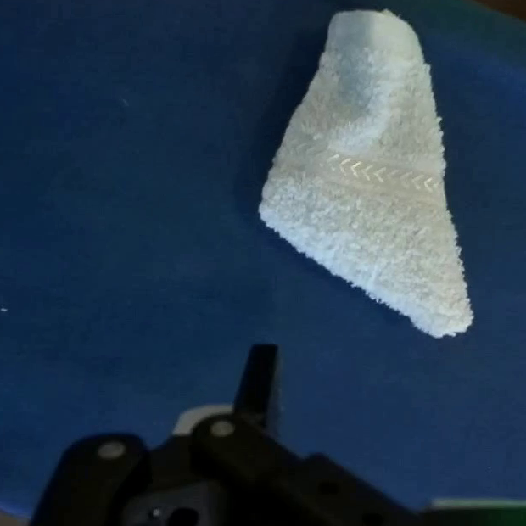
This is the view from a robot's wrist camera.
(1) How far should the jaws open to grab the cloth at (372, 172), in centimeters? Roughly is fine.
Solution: 9
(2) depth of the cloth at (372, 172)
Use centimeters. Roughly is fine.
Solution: 31
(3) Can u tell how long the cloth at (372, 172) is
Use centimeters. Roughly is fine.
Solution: 13
